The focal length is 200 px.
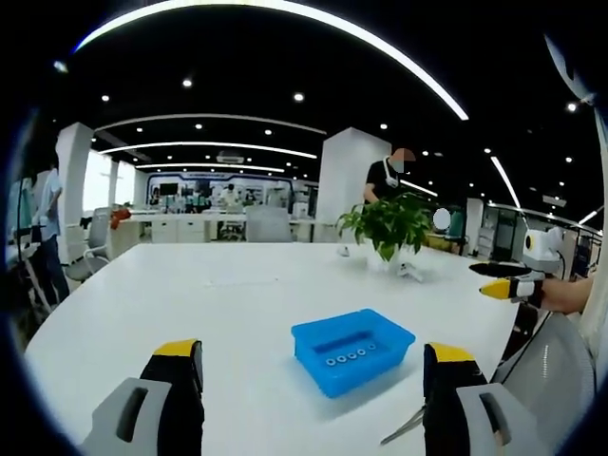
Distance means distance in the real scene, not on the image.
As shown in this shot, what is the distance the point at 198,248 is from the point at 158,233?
1.772m

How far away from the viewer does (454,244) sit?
159.1 cm

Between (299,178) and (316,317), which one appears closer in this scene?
(316,317)

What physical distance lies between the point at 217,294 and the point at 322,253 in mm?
656

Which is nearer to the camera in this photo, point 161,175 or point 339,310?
point 339,310

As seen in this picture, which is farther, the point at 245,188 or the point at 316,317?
the point at 245,188

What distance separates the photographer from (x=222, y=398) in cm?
17.8

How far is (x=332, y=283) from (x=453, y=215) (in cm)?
161.9

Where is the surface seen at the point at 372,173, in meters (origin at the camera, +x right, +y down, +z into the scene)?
(0.528, -0.676, 1.694)

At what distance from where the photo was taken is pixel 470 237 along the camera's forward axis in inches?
175.02

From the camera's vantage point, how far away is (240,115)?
2.994 meters

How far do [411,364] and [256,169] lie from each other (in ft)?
18.150

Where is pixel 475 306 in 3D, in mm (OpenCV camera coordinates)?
(523, 193, 479)

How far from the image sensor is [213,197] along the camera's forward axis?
4701mm

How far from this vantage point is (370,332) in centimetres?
35.2

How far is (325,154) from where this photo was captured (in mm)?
3671

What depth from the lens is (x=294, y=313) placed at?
42.6 centimetres

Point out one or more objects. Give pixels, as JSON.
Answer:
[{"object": "tweezers", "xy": [404, 430]}]
